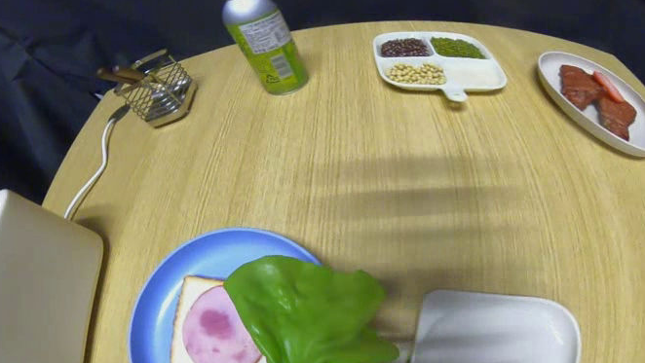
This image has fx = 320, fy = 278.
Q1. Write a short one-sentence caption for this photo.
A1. A sandwich is being put together on a wooden table, with other foods set out around it.

Q2. The blue plate seen at x=166, y=297 vs the surface at x=135, y=171: is the first one nearer the camera? Reply YES or NO.
A2. YES.

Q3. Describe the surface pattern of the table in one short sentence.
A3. The table has a light brown wood grain pattern.

Q4. Depth to the wooden worktop seen at x=399, y=191, please.
A4. Approximately 11.3 inches.

Q5. How much more depth does the surface at x=325, y=216 have than the surface at x=202, y=288?
A5. Approximately 2.1 inches.

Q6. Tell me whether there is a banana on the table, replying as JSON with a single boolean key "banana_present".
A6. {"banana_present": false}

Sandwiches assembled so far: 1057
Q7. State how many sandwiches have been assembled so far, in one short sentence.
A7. So far, 1057 sandwiches have been assembled.

